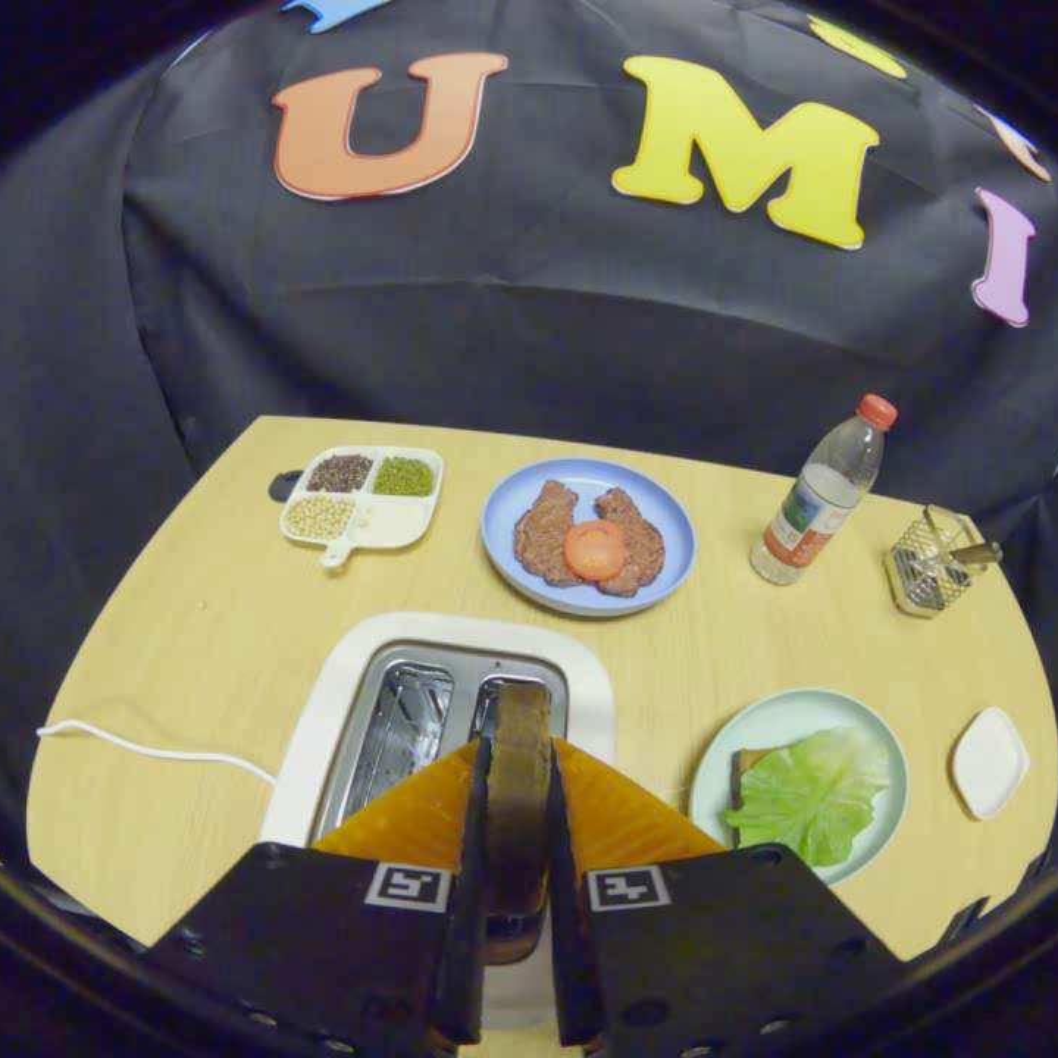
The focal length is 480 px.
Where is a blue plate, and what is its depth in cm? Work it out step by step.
Pixel: (588, 475)
Edges: (482, 537), (695, 537)
Apparent span = 695 - 482 = 213 px
Actual span ≈ 21.1 cm
Depth = focal length · actual span / apparent span = 480 · 21.1 / 213 = 47.5 cm
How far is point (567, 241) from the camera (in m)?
0.491
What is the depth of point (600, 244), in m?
0.492
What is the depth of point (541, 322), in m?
0.581
